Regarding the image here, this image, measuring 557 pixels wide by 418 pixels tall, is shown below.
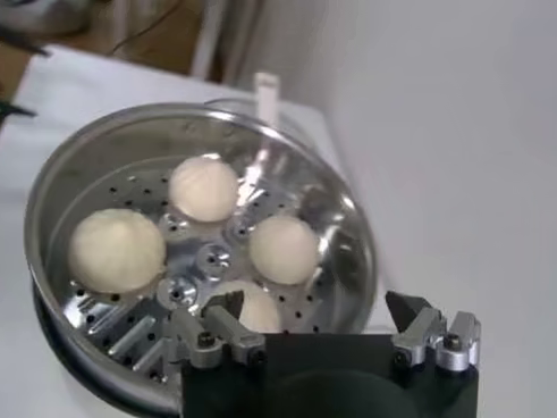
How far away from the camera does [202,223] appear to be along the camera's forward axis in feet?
1.328

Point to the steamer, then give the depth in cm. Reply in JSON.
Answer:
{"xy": [68, 182], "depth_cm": 34.0}

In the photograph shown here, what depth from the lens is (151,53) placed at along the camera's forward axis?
76.98 inches

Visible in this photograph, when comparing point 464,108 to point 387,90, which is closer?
point 464,108

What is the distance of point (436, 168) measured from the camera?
0.557 meters

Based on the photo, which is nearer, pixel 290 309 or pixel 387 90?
pixel 290 309

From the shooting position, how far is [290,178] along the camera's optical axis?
45.6 centimetres

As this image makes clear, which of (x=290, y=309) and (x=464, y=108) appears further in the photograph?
(x=464, y=108)

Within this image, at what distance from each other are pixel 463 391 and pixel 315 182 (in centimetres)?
31.9

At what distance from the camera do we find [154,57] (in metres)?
1.945

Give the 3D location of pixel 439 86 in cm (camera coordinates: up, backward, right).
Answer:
(19.0, -57.3, 25.1)

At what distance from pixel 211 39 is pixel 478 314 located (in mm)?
1216

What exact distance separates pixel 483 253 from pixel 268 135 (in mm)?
307

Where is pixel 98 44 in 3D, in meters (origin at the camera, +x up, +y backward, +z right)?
(0.797, -1.878, -0.876)

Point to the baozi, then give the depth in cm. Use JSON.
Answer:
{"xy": [116, 250], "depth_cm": 30.9}

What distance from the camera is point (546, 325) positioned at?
378 millimetres

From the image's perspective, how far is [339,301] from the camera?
15.34 inches

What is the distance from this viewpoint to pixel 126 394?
0.260 meters

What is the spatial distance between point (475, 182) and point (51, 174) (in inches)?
18.72
